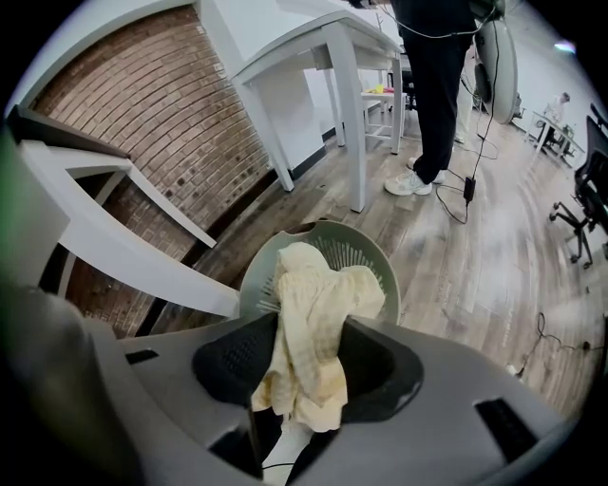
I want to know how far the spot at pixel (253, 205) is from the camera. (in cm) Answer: 97.8 centimetres.
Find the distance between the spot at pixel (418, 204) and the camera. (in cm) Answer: 61.1 centimetres.
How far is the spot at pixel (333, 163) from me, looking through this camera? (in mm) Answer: 994 millimetres.
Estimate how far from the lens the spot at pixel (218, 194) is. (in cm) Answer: 80.7 centimetres.
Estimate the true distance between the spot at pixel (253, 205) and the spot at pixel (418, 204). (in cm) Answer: 101.9 centimetres.
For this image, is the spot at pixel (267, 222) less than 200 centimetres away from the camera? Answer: Yes.
